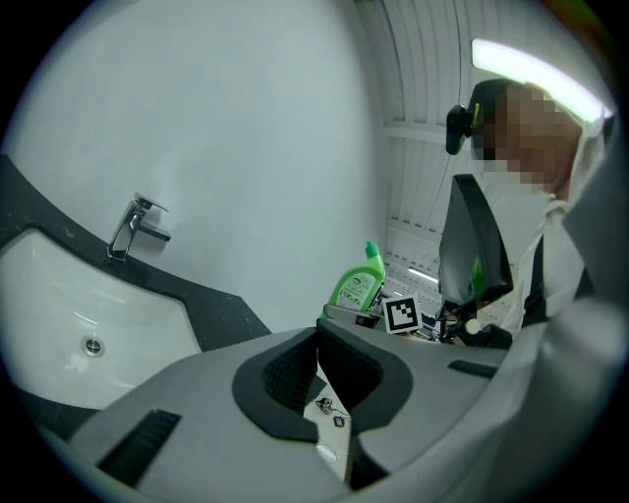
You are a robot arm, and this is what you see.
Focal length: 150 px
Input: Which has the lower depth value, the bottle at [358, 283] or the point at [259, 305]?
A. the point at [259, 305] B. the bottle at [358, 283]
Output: B. the bottle at [358, 283]
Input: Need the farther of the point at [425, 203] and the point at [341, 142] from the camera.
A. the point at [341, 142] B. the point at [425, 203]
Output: B. the point at [425, 203]
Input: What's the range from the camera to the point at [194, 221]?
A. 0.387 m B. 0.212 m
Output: A. 0.387 m
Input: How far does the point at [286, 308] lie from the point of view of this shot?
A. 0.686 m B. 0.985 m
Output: B. 0.985 m
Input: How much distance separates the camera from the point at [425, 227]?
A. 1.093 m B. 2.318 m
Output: B. 2.318 m
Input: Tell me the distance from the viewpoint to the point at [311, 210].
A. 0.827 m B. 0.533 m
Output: A. 0.827 m
